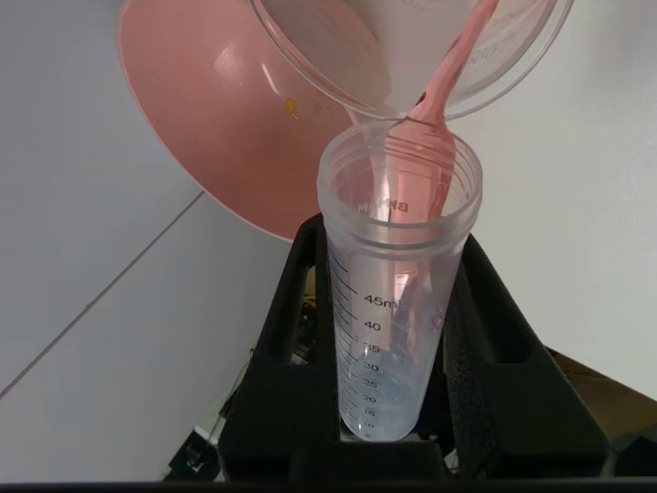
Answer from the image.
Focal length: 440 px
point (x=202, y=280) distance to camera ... 515 mm
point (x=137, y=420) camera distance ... 514 mm
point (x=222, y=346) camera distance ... 641 mm
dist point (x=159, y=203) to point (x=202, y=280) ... 141 mm
